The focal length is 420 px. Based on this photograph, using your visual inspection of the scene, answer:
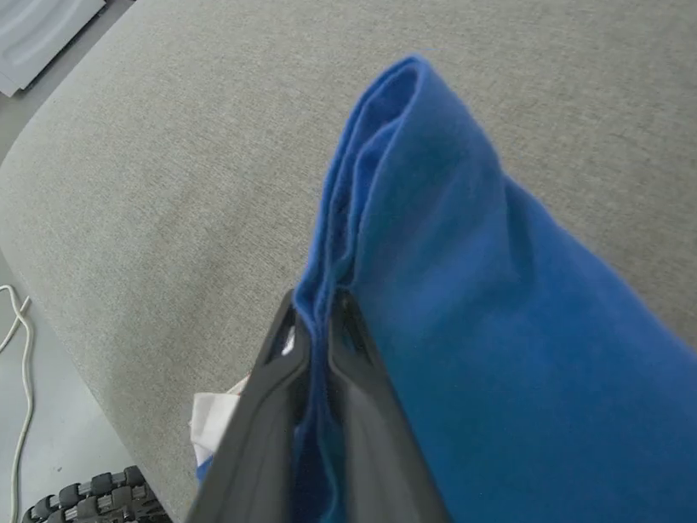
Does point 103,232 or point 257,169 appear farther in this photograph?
point 103,232

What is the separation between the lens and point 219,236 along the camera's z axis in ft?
0.799

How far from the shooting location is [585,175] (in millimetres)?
187

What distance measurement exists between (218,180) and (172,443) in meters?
0.152

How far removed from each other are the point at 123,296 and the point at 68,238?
88mm

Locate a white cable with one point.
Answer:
(7, 333)

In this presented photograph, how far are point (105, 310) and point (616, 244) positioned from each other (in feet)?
0.940

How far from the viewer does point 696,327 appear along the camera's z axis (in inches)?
6.12

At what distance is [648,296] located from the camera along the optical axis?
16.3 centimetres

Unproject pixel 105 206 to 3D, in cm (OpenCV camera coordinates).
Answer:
(-17.9, -4.0, 29.4)

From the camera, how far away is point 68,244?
0.303 metres

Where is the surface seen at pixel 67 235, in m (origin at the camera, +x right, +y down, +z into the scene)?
(-0.216, -0.020, 0.305)

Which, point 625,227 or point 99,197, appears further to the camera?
point 99,197

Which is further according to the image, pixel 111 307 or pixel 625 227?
pixel 111 307

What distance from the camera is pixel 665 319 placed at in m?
0.159

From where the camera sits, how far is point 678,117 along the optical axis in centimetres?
18.7

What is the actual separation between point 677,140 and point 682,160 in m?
0.011

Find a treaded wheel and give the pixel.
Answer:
(91, 513)

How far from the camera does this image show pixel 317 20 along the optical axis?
0.932 feet
